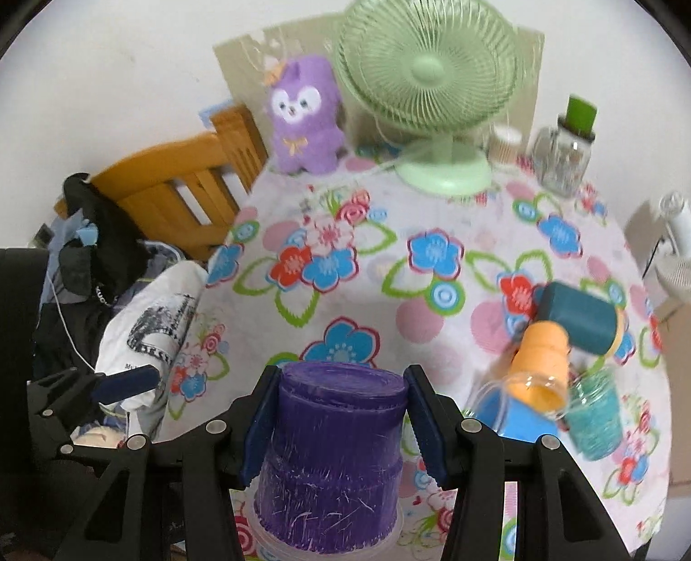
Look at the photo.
Comparing the purple cup at pixel (332, 459) and the green fan at pixel (432, 81), the more distant object is the green fan.
Depth-wise, of pixel (443, 98) and pixel (138, 250), the nearer is pixel (443, 98).
Of pixel (351, 203) and the flowered tablecloth at pixel (391, 300), the one with the larger depth is pixel (351, 203).
Of pixel (460, 356) and pixel (151, 215), the more remote from the camera is pixel (151, 215).
In the depth comparison of pixel (355, 305) and pixel (348, 165), the closer one is pixel (355, 305).
The 3D distance between the purple cup at pixel (332, 459) and the green fan at pixel (432, 81) comes to 32.6 centimetres.
The actual distance between pixel (351, 203) and the flowered tablecloth at pixel (391, 300) is close to 18.3 centimetres.
